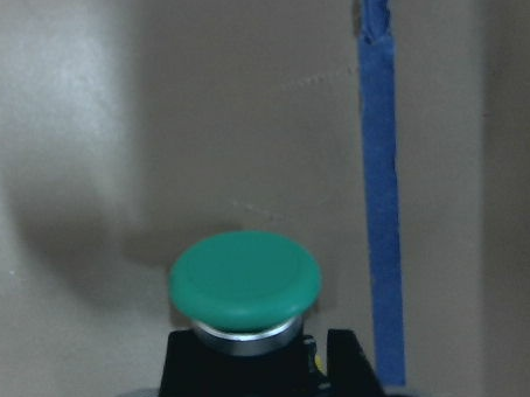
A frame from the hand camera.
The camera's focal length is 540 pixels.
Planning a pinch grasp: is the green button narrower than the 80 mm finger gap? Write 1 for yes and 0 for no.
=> 1
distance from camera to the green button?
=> About 138 mm.
